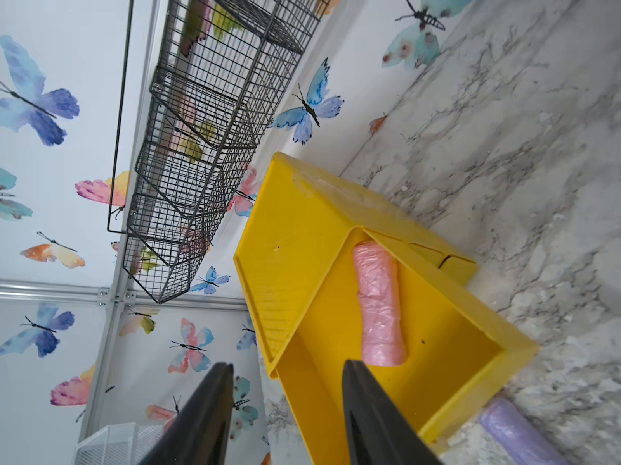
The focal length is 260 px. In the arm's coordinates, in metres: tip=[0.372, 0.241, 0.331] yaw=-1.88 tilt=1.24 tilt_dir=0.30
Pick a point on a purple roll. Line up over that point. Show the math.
Purple roll: at (528, 448)
Going straight down, the gripper lands at: (574, 367)
Offset right in the image ~ -0.044 m
Offset up in the image ~ -0.065 m
Image right, in the arm's axes = (cos(yaw), sin(yaw)) = (cos(-1.88), sin(-1.88)) = (-0.304, -0.953)
Image up, in the arm's axes = (-sin(yaw), cos(yaw)) = (0.953, -0.304)
Move = offset right * image right + offset up * image up = -0.044 * (-0.304, -0.953) + (-0.065) * (0.953, -0.304) = (-0.049, 0.062) m
New position = tip + move = (0.372, 0.241) + (-0.049, 0.062) = (0.323, 0.303) m
Distance to move = sqrt((-0.049)**2 + 0.062**2) = 0.079 m
Lined up already (within 0.02 m)? 0.079 >= 0.02, so no
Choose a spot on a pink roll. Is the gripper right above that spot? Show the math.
Pink roll: at (384, 349)
Going straight down, the gripper lands at: (574, 367)
Offset right in the image ~ -0.068 m
Offset up in the image ~ 0.013 m
Image right, in the arm's axes = (cos(yaw), sin(yaw)) = (cos(-1.88), sin(-1.88)) = (-0.304, -0.953)
Image up, in the arm's axes = (-sin(yaw), cos(yaw)) = (0.953, -0.304)
Move = offset right * image right + offset up * image up = -0.068 * (-0.304, -0.953) + 0.013 * (0.953, -0.304) = (0.033, 0.061) m
New position = tip + move = (0.372, 0.241) + (0.033, 0.061) = (0.405, 0.302) m
Distance to move = sqrt(0.033**2 + 0.061**2) = 0.069 m
Lined up (within 0.02 m)? 0.069 >= 0.02, so no
